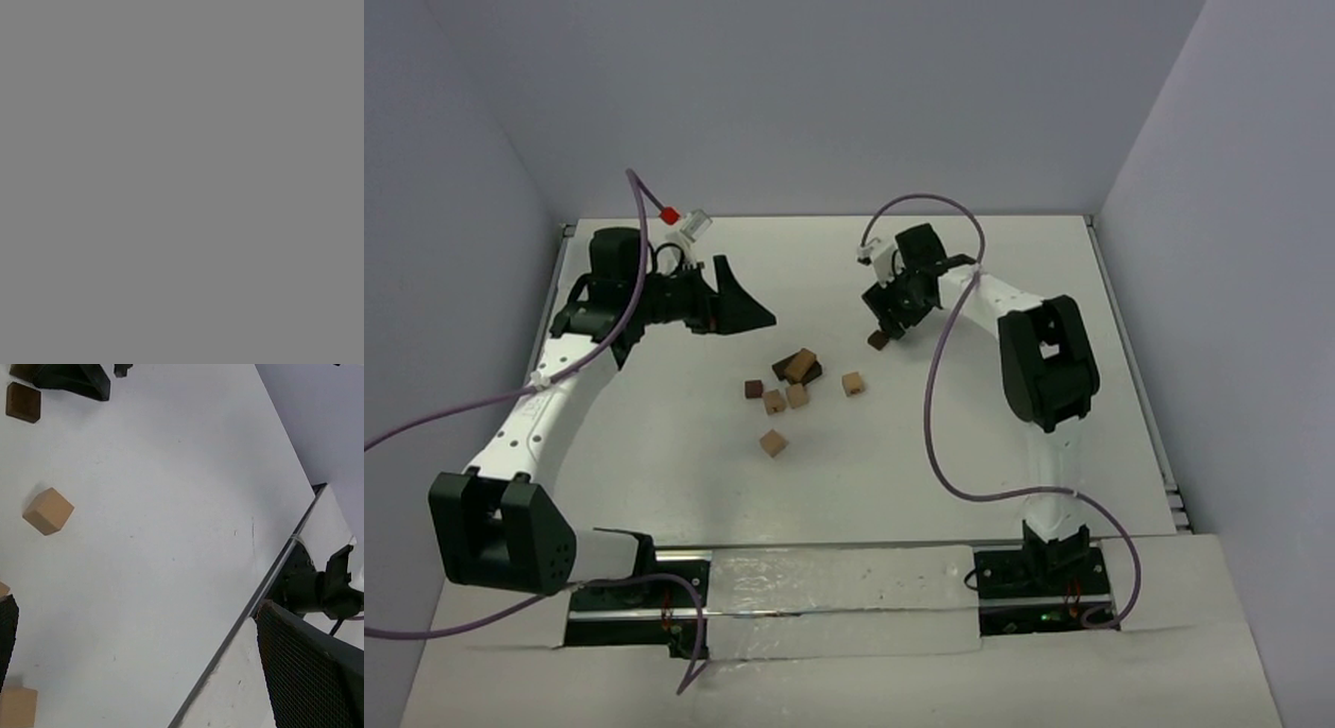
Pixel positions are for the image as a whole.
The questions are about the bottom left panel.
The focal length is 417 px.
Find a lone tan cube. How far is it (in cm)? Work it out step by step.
Pixel: (48, 511)
Edge pixels: (34, 527), (62, 496)
Size in the image = √((62 - 34)² + (527 - 496)²) = 42 px
True size ≈ 3.9 cm
Distance from the camera = focal length · true size / size in the image = 417 · 3.9 / 42 = 38.7 cm
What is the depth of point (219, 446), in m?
0.613
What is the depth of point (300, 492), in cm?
75.9
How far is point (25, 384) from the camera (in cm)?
41.1
